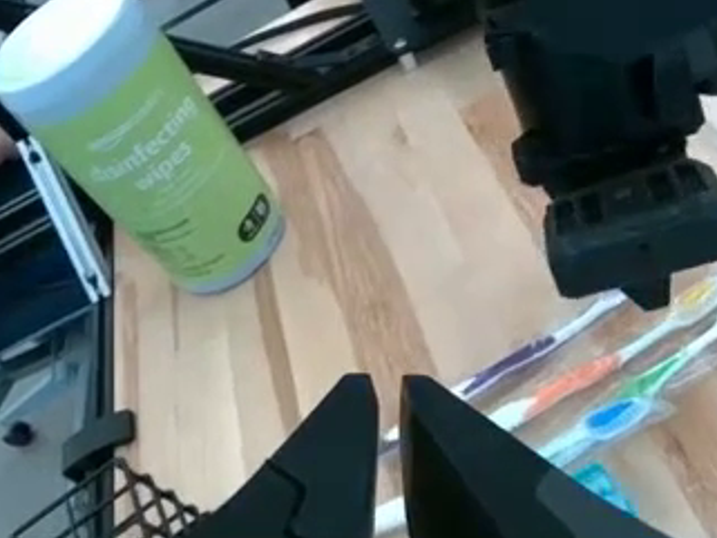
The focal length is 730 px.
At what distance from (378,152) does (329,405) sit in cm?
50.6

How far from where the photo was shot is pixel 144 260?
0.62m

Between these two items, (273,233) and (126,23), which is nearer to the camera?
(126,23)

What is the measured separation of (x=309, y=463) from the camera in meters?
0.07

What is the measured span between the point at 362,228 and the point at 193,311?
146 millimetres

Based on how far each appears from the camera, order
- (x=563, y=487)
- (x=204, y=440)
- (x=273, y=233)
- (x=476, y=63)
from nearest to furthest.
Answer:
(x=563, y=487)
(x=204, y=440)
(x=273, y=233)
(x=476, y=63)

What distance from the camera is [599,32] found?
183mm

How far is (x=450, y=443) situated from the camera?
81 mm

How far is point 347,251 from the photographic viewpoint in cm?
53.1

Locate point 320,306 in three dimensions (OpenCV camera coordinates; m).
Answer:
(-0.028, 0.027, 0.509)

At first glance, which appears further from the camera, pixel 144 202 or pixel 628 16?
pixel 144 202

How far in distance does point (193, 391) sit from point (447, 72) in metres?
0.33

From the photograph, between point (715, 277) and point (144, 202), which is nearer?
point (715, 277)

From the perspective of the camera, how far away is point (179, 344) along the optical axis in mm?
539

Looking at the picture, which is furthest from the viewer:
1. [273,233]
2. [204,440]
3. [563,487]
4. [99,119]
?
[273,233]

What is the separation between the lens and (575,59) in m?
0.26

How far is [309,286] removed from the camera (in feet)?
1.72

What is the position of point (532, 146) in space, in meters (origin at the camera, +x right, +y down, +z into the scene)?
(0.066, -0.047, 0.284)

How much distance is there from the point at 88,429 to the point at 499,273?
12.12 inches

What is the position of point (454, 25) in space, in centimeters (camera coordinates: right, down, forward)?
(8.1, -20.7, 62.6)

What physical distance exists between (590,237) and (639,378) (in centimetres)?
19.1

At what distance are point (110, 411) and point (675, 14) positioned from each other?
46.2cm

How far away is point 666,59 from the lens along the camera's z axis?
10.17 inches
